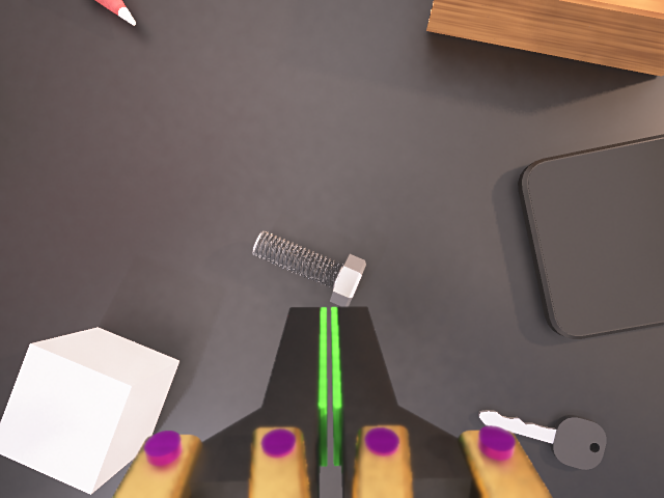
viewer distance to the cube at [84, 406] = 16.1cm
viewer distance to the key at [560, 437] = 18.5cm
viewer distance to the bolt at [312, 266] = 18.5cm
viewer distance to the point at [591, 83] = 19.1cm
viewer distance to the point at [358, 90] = 19.8cm
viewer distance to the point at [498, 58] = 19.4cm
